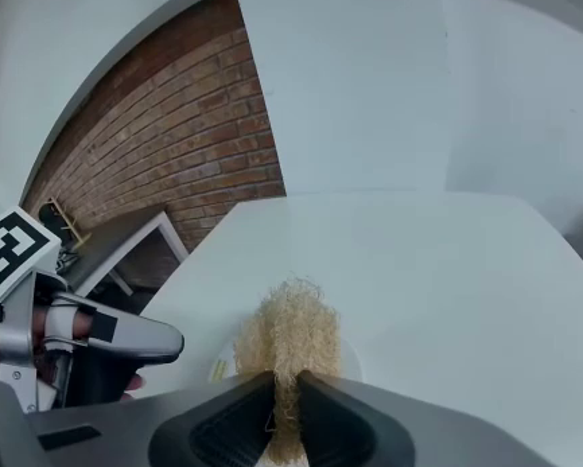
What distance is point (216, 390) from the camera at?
6.4 centimetres
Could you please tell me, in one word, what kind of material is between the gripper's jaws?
Fibre
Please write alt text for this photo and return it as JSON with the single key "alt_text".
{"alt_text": "Wrist-camera view of a gripper at a bundle of pale, straw-like fibres on a white table, with a second gripper and a brick wall to the left."}
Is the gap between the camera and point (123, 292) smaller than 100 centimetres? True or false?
False
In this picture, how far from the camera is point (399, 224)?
34.3 centimetres
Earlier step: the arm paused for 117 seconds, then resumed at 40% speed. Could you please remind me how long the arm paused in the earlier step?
117 seconds
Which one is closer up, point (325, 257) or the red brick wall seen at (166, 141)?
Point (325, 257)
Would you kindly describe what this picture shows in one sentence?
A gripper's dark jaws close around a tangle of straw-coloured fibres over a white table, with another gripper at the left and a brick wall behind.
